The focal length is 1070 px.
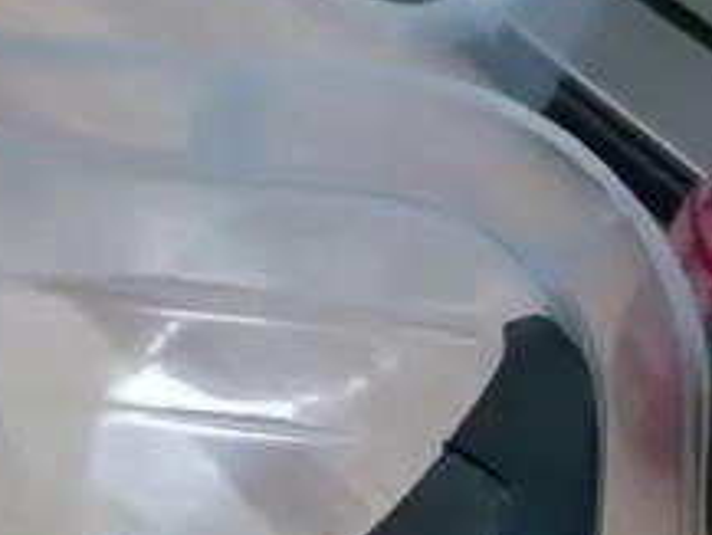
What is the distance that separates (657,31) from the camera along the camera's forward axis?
194.2cm

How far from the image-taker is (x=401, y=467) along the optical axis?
1.257 feet

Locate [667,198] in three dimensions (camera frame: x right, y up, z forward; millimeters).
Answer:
(141, 31, 467)

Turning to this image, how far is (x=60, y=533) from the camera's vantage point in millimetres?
356

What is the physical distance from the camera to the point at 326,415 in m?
0.393

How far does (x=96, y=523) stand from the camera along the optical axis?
35.9 cm

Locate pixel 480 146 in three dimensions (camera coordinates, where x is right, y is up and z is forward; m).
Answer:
(0.015, 0.015, 0.126)

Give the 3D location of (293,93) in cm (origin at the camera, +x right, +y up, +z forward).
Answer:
(-0.7, 2.2, 13.3)

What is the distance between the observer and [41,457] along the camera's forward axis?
1.216ft

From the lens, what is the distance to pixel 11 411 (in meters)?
0.379

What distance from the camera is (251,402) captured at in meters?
0.393

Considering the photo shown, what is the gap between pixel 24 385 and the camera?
386 mm
